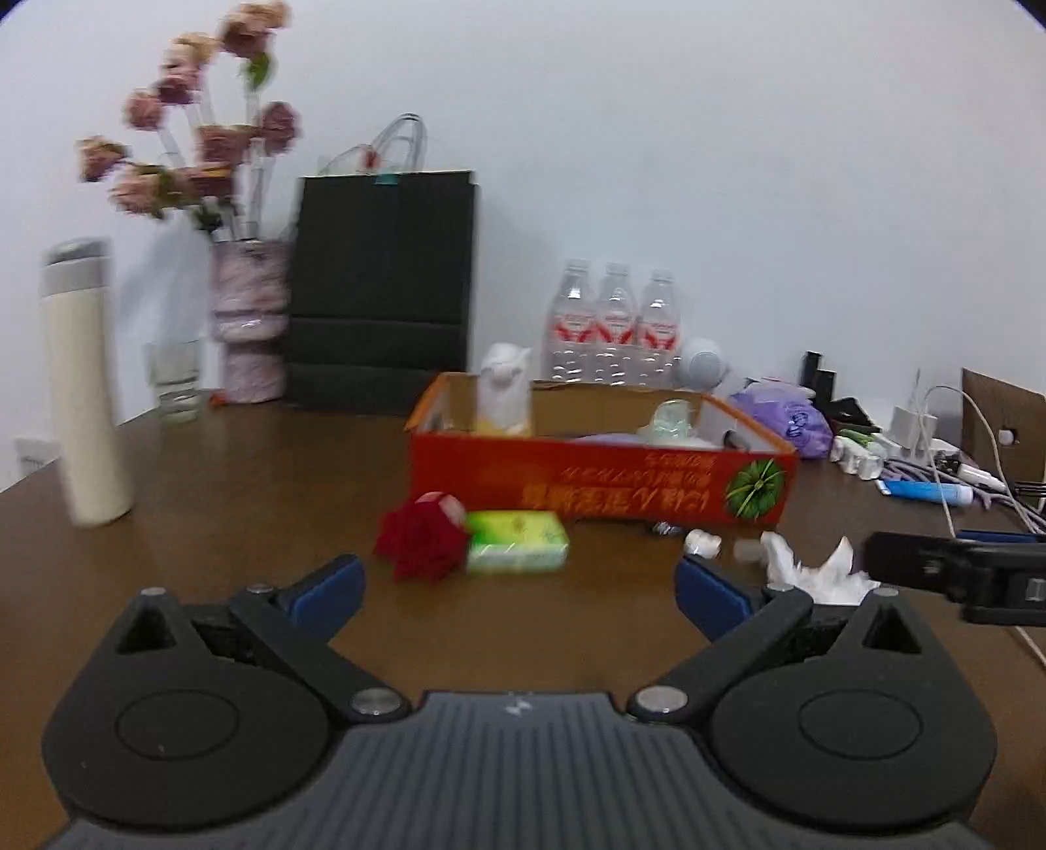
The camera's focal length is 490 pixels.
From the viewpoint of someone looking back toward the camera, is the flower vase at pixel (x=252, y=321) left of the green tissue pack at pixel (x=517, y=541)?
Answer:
no
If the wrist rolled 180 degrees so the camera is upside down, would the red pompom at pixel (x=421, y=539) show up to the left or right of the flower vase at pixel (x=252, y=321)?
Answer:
left
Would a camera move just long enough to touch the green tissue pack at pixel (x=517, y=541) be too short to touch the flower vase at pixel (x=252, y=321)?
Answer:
yes
